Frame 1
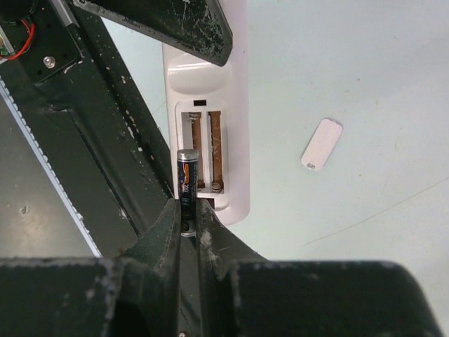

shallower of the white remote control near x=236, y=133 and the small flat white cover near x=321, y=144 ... the white remote control
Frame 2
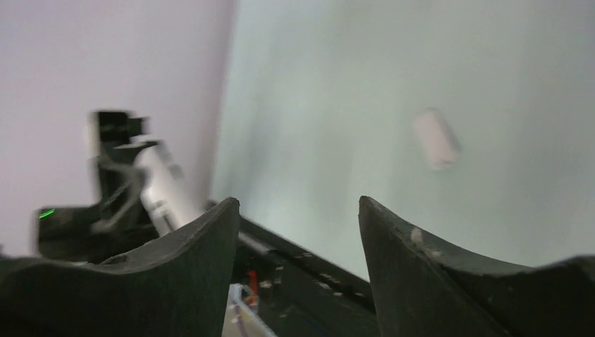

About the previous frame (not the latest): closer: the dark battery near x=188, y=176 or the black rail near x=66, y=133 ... the dark battery
